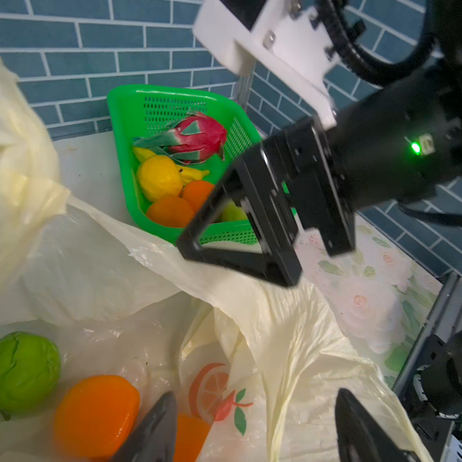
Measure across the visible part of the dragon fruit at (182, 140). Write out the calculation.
Physical size ≈ 16.7 cm
Edges: (147, 148), (226, 131)
Apparent size = √((226 - 147)² + (148 - 131)²) = 81 px
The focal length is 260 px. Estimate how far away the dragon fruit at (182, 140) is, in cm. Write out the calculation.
Distance = focal length × physical size / apparent size = 260 × 16.7 / 81 = 53.6 cm
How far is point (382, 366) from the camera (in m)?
0.415
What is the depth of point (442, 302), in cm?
54.0
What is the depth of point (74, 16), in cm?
44.1
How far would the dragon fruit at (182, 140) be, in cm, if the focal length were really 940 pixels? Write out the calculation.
Distance = focal length × physical size / apparent size = 940 × 16.7 / 81 = 193.8 cm
